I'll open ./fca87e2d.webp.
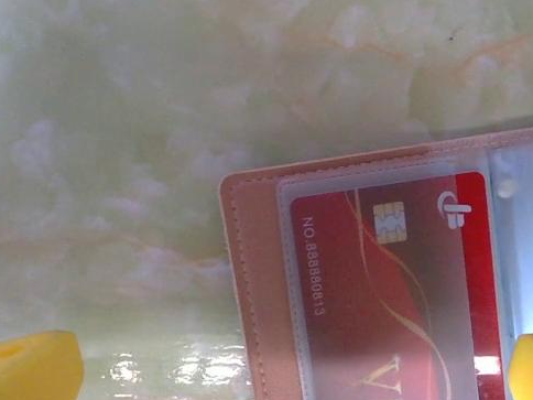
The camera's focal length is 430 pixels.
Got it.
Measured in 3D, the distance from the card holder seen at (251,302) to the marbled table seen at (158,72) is 6.9 centimetres.
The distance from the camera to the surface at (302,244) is 11.9 centimetres.
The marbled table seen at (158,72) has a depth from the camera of 12.0 centimetres.
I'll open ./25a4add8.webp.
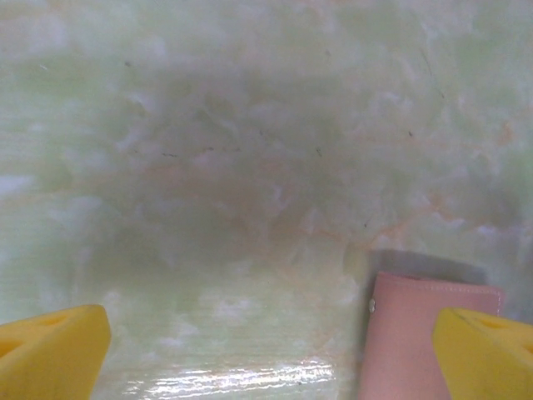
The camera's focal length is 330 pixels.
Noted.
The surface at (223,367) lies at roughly 14.1 centimetres from the camera.
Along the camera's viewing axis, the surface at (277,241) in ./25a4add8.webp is 14.9 centimetres out.
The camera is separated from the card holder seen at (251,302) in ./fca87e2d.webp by 12.5 centimetres.
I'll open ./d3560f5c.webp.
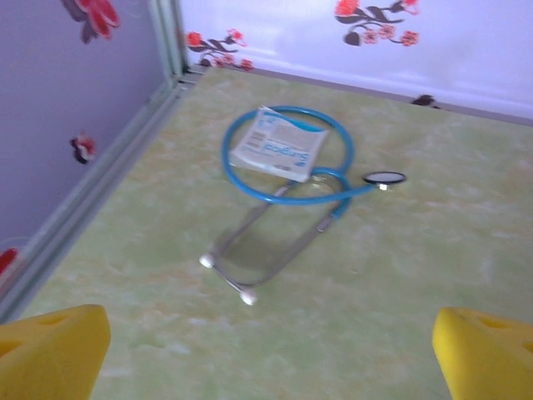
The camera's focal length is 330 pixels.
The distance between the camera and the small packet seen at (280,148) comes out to 39.5 centimetres.
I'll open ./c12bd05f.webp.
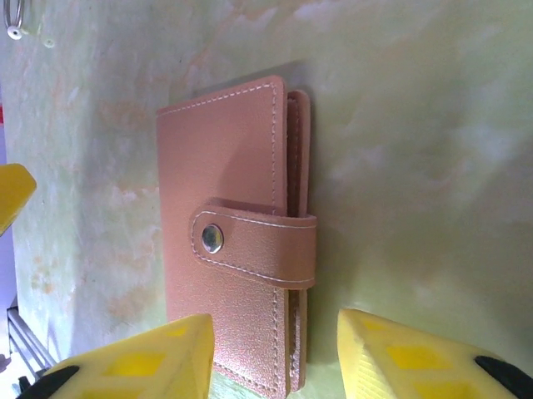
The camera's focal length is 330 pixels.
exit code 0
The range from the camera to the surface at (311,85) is 10.7 centimetres.
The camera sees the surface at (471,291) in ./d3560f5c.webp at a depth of 30.1 centimetres.
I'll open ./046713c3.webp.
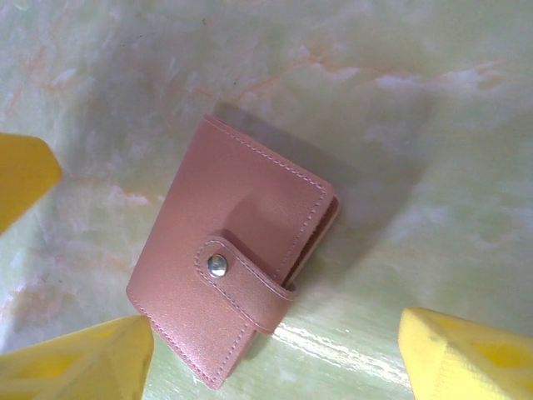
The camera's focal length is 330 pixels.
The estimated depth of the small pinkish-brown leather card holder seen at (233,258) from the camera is 13.4 centimetres.
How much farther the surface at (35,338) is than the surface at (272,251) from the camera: 11.8 centimetres.
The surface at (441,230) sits 11.7 centimetres from the camera.
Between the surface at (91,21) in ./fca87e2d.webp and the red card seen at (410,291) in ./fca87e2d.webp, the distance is 11.4 centimetres.
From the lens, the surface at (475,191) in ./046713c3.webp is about 11.2 centimetres away.
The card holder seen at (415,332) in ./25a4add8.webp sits 15.0 centimetres from the camera.
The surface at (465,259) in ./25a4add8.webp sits 17.8 centimetres from the camera.
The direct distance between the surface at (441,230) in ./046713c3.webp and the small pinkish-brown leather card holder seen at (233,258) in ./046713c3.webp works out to 8.0 centimetres.
